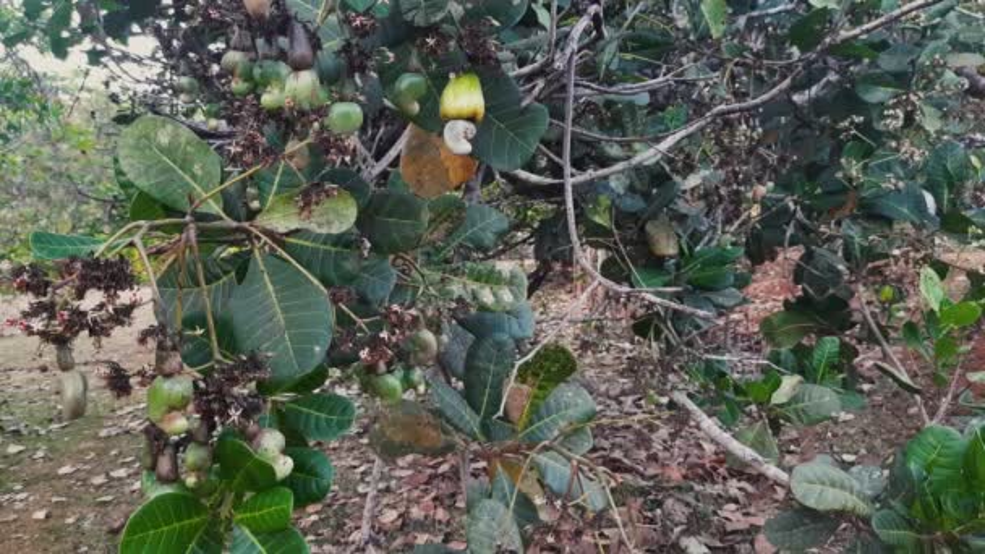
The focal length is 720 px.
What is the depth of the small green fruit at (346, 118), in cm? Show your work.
Endpoints: (324, 118), (363, 118)
Real size ≈ 4.0 cm
Apparent size = 363 - 324 = 39 px
Distance from the camera = focal length · real size / apparent size = 720 · 4.0 / 39 = 73.8 cm
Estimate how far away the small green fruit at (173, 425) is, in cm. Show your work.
Endpoints: (156, 425), (189, 425)
Real size ≈ 2.6 cm
Apparent size = 189 - 156 = 33 px
Distance from the camera = focal length · real size / apparent size = 720 · 2.6 / 33 = 56.7 cm
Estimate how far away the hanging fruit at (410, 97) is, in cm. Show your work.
Endpoints: (410, 72), (410, 116)
Real size ≈ 5.0 cm
Apparent size = 116 - 72 = 44 px
Distance from the camera = focal length · real size / apparent size = 720 · 5.0 / 44 = 81.8 cm
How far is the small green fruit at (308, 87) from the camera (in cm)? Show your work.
Endpoints: (283, 93), (326, 93)
Real size ≈ 4.3 cm
Apparent size = 326 - 283 = 43 px
Distance from the camera = focal length · real size / apparent size = 720 · 4.3 / 43 = 72.0 cm
